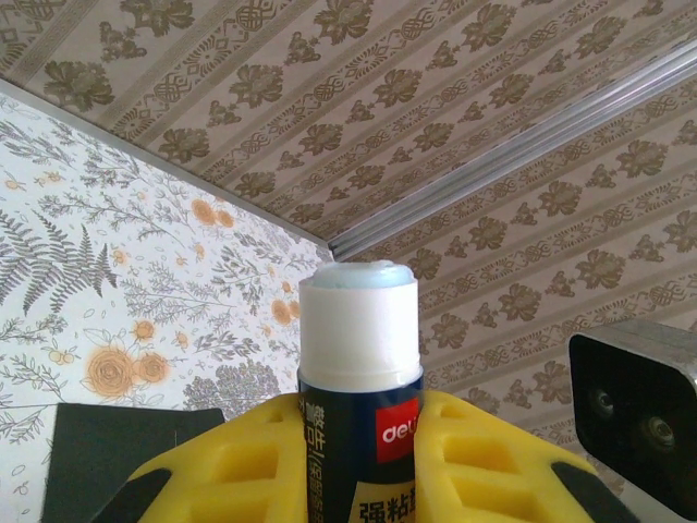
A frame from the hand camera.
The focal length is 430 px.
Q1. What's the z-distance of the blue-and-white glue stick at x=359, y=360 from the camera?
[A] 39 mm
[B] 138 mm
[C] 74 mm
A1. [C] 74 mm

Q2. Tell me the distance from the viewpoint to point x=105, y=45.
[A] 831 mm
[B] 435 mm
A2. [B] 435 mm

Q3. If I'm looking through this camera, how far away is point x=375, y=406?
[A] 133 mm
[B] 74 mm
[C] 41 mm
A3. [B] 74 mm

Q4. How far back from the lens is point x=400, y=182?
[A] 449 mm
[B] 2644 mm
[C] 1464 mm
[D] 811 mm
A4. [D] 811 mm

Q5. How much distance separates the camera from point x=21, y=400?
[A] 309 mm
[B] 148 mm
[C] 71 mm
[D] 34 mm
A5. [A] 309 mm

Q6. Compute the depth of point x=607, y=36 in camera coordinates.
[A] 1166 mm
[B] 614 mm
A6. [B] 614 mm

Q7. How much extra distance from the camera does point x=468, y=29 have compared with point x=185, y=458?
[A] 134 mm
[B] 475 mm
[C] 252 mm
[D] 71 mm
A7. [B] 475 mm

Q8. The blue-and-white glue stick at x=359, y=360 from point x=375, y=406, distance?
A8. 9 mm

